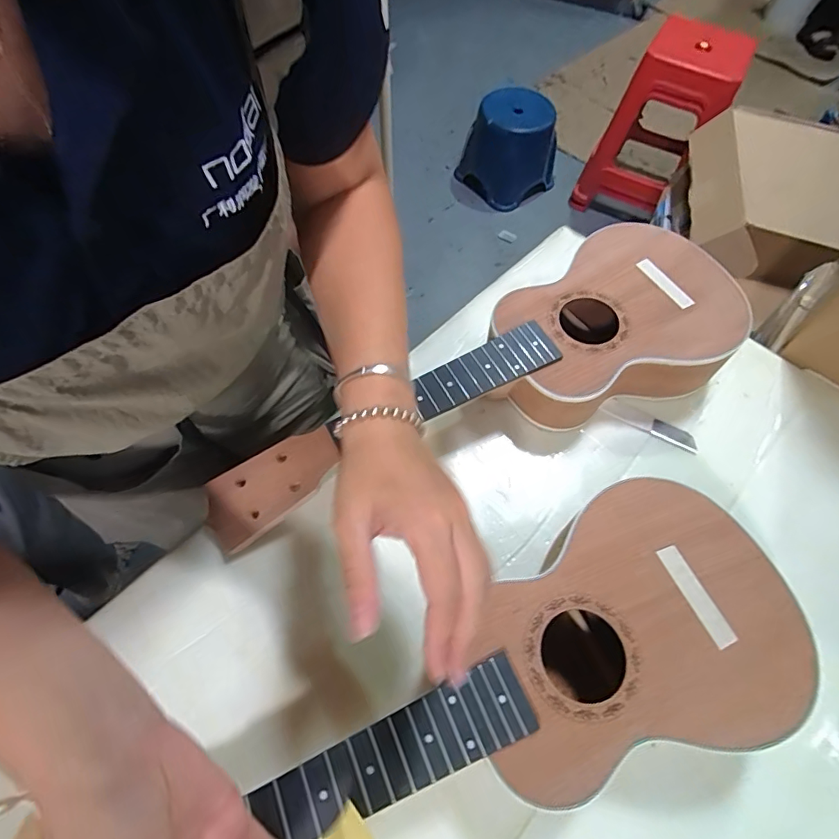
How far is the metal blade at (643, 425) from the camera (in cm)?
47.4
